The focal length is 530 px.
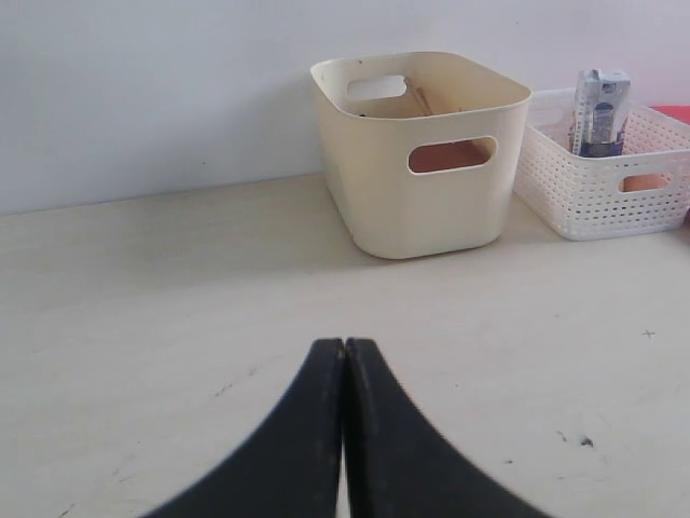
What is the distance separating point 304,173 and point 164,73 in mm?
205

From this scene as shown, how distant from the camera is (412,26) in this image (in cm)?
64.0

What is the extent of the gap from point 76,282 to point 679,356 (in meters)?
0.507

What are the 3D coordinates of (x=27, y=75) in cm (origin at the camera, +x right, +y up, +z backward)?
(-33.4, 16.9, -56.7)

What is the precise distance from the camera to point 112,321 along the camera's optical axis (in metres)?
0.450

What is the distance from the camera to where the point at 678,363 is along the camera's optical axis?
37.4cm

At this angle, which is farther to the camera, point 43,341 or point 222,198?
point 222,198

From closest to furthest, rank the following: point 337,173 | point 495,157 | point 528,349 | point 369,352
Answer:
point 369,352 → point 528,349 → point 495,157 → point 337,173

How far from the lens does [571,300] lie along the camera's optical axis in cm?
44.1

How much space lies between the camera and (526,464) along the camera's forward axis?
31.0 centimetres

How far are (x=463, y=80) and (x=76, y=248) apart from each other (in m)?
0.461

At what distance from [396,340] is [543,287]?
14.5cm

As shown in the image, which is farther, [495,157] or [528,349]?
[495,157]

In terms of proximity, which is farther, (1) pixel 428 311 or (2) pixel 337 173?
(2) pixel 337 173

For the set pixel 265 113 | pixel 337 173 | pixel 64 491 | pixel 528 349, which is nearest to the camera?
pixel 64 491

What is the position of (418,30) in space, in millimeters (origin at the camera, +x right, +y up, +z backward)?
(91, 247, -645)

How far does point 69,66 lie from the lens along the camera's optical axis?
57.3 cm

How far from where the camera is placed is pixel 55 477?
32.1 cm

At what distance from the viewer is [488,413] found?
344 mm

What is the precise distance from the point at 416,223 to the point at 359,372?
39.2 cm

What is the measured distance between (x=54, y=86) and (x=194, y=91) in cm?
14.5

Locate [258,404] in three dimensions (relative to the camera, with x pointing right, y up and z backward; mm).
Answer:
(-58, -114, -361)

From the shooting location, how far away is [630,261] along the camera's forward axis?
0.486 m
